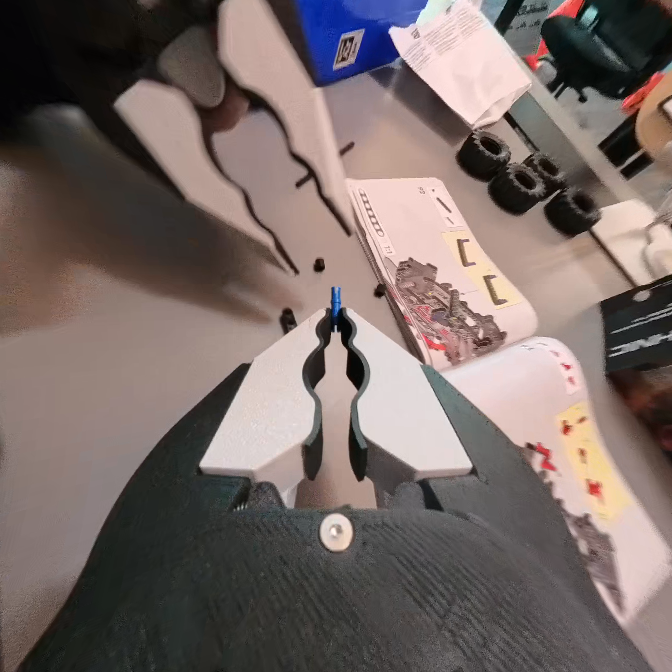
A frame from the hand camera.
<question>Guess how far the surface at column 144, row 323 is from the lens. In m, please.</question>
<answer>0.177m</answer>
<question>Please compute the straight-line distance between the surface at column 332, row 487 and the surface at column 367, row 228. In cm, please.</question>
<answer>20.6cm</answer>
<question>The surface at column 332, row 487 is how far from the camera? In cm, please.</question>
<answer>17.1cm</answer>
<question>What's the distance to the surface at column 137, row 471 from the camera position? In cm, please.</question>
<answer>6.3cm</answer>
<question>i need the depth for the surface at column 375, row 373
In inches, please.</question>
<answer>3.6in</answer>
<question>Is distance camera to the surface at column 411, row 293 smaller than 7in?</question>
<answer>nope</answer>
